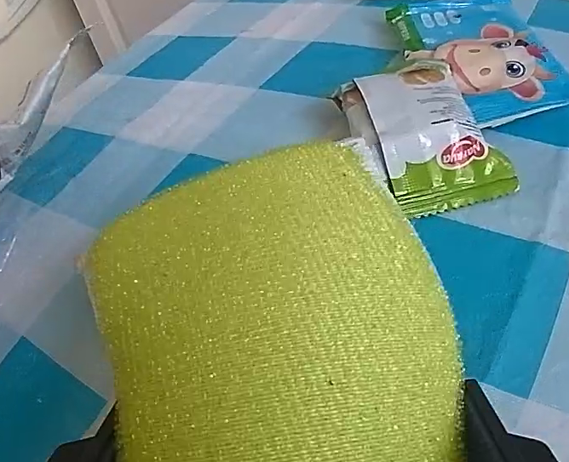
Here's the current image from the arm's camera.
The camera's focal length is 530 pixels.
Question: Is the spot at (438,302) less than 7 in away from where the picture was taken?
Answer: yes

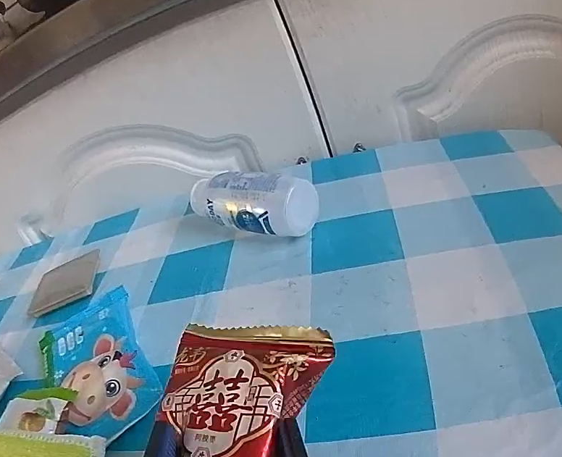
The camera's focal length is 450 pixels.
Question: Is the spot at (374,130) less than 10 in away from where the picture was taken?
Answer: no

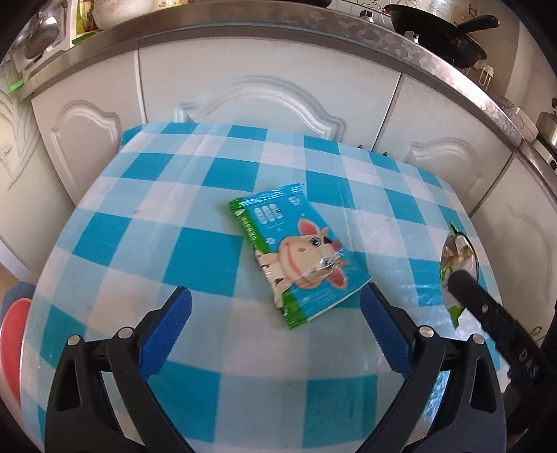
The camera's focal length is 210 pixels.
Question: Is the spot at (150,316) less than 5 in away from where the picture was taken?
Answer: yes

